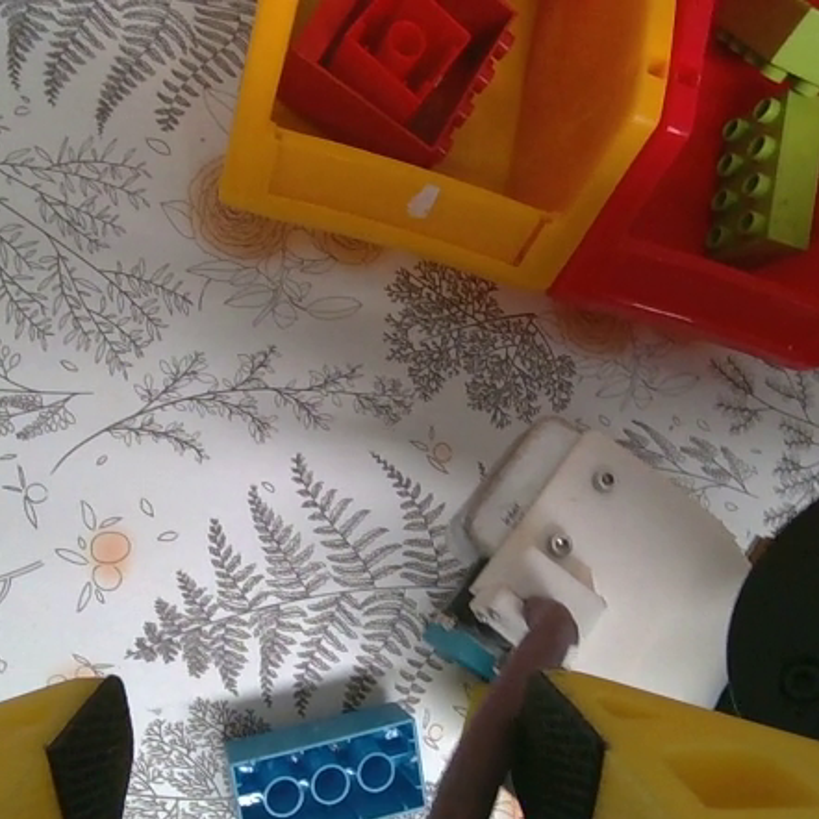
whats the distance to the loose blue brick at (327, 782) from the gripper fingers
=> It's 16.6 cm.
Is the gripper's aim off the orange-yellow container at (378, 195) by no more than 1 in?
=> Nope.
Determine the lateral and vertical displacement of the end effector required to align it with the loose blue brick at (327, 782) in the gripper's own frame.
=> The in-plane displacement from the gripper axis to the loose blue brick at (327, 782) amounts to 0.3 cm to the right and 13.4 cm down.
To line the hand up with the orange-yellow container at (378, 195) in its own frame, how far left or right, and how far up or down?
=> The gripper should go 2.0 cm to the right and 4.3 cm up.
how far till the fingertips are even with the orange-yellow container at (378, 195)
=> Around 17.5 cm to go.
